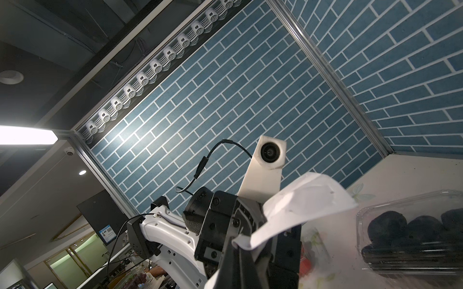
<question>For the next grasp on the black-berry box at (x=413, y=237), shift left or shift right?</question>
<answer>right</answer>
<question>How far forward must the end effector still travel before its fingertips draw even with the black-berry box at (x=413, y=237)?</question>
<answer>14.7 centimetres</answer>
